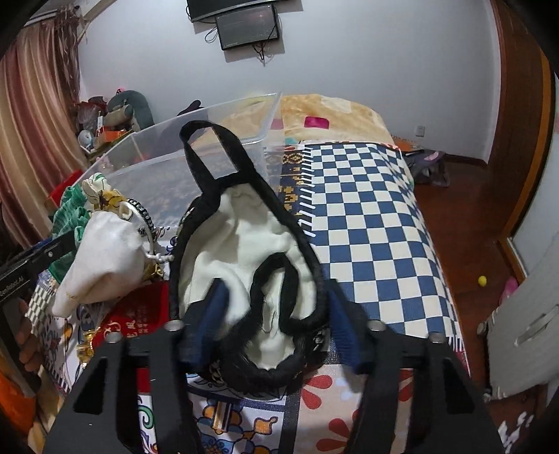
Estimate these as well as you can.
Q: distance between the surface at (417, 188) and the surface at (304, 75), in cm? 109.3 cm
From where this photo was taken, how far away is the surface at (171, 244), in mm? 184 mm
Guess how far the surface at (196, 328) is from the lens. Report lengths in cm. 7.4 cm
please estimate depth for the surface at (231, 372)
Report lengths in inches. 3.1 in
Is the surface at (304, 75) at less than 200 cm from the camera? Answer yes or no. yes
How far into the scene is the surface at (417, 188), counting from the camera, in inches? 47.4 in
